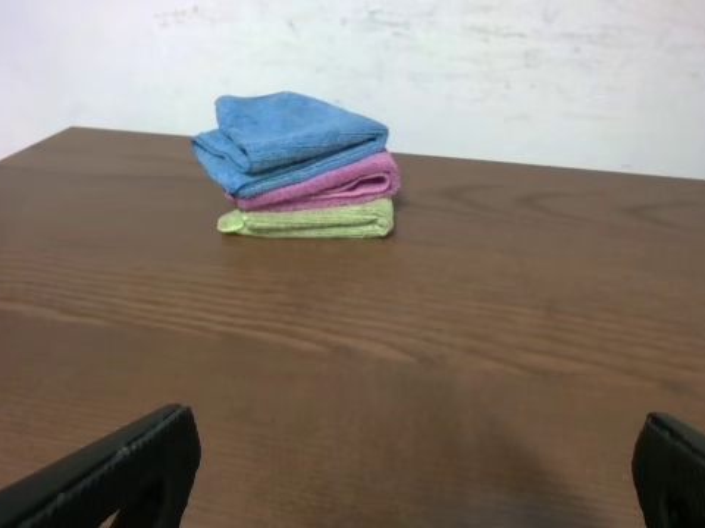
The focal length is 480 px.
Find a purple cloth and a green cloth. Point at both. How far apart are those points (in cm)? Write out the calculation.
Purple cloth: at (362, 182), depth ≈ 45.2 cm
Green cloth: at (362, 220), depth ≈ 43.2 cm
Gap in the image plane ≈ 3.8 cm
Depth gap = 45.2 − 43.2 = 2.0 cm
Distance = √(gap in the image plane² + depth gap²) = √(3.8² + 2.0²) = 4.3 cm
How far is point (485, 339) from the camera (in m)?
0.339
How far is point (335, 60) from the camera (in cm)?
59.6
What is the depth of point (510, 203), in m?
0.512
